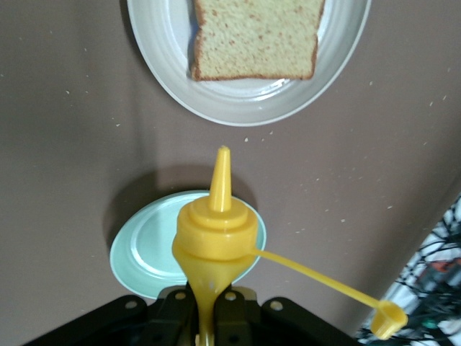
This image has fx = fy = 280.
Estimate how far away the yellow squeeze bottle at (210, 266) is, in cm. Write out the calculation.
Physical size ≈ 7.2 cm
Edge pixels: (198, 327), (230, 165)
Size in pixels = √((230 − 198)² + (327 − 165)²) = 165 px
Distance = focal length × physical size ÷ size in pixels = 280 × 7.2 ÷ 165 = 12.2 cm
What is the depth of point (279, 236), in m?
0.428
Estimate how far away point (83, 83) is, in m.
0.240
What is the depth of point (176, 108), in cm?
27.4
